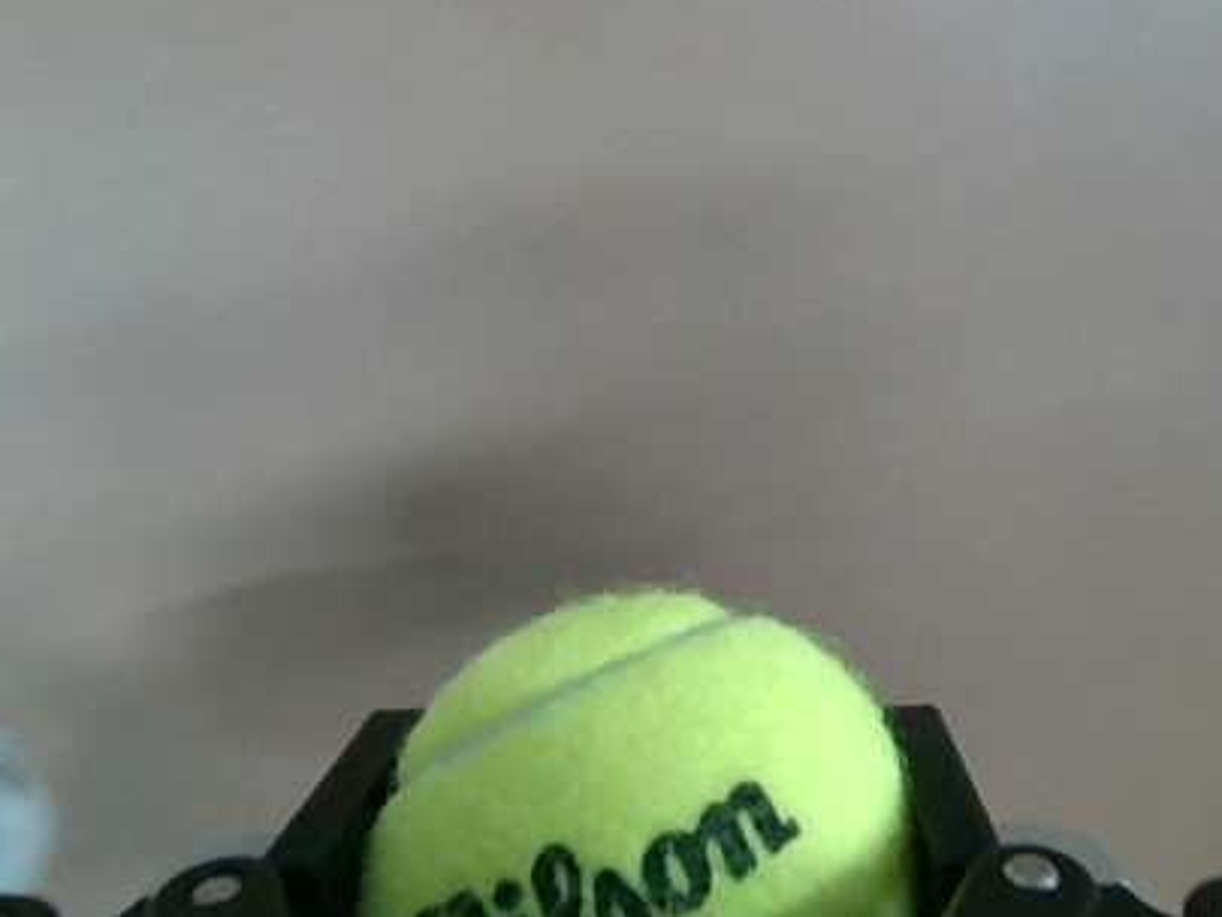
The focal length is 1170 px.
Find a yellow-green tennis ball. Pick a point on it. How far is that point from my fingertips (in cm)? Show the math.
Where the fingertips would meet: pixel (654, 752), depth ≈ 16.4 cm
Yellow-green tennis ball: pixel (641, 837), depth ≈ 11.1 cm
Forward = object depth − fingertip depth = 11.1 − 16.4 = -5.3 cm
Right of the fingertips ≈ 0.2 cm
Down from the fingertips ≈ -1.1 cm
Distance = √(forward² + right² + down²) = √((-5.3)² + 0.2² + (-1.1)²) = 5.4 cm
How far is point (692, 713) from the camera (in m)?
0.119
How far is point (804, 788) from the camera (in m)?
0.116
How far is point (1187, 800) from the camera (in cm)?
43.0
